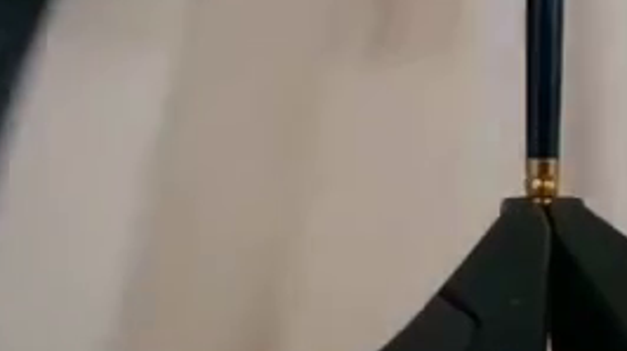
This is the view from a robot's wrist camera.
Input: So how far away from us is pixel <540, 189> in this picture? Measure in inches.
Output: Around 4.1 in.
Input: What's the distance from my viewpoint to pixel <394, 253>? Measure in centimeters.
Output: Around 23.8 cm.
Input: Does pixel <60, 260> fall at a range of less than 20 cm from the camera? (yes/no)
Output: No.
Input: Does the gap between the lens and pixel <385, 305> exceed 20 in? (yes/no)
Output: No.
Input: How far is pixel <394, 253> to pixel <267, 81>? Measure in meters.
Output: Around 0.071 m.
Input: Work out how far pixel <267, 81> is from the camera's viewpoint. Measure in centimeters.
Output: Around 26.0 cm.
